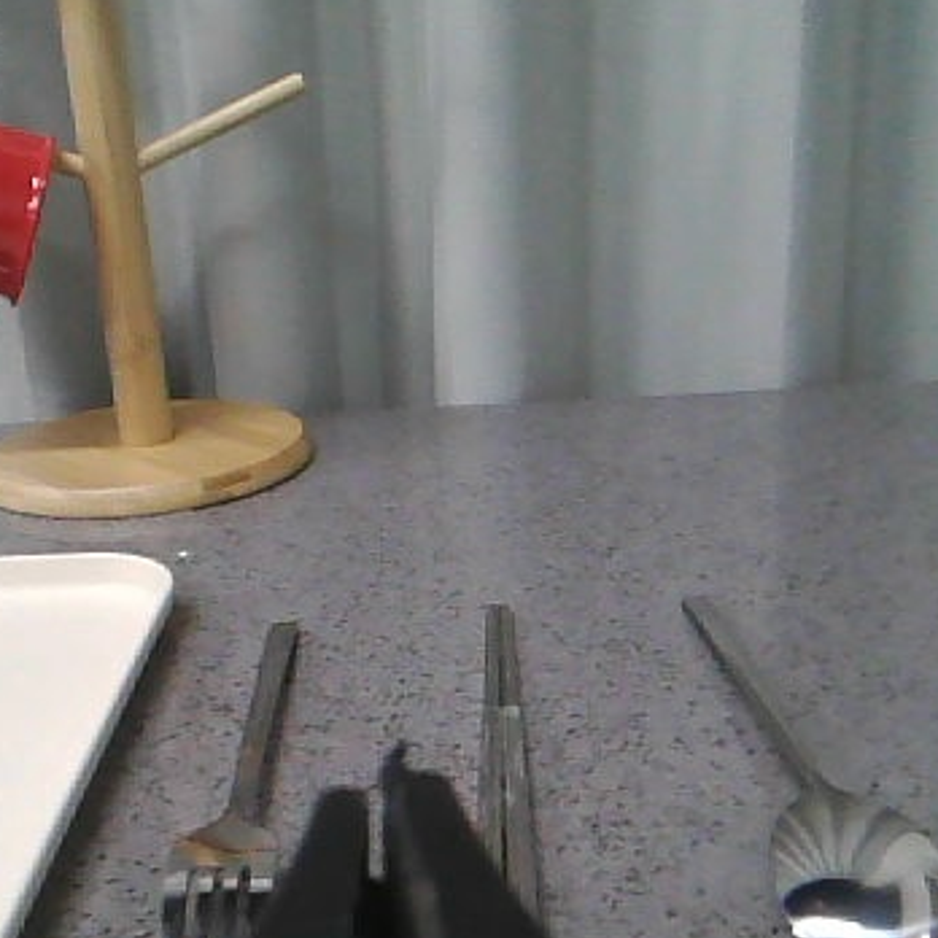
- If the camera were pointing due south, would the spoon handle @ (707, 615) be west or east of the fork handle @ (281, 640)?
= west
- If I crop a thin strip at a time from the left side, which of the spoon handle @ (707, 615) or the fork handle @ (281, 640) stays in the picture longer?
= the spoon handle
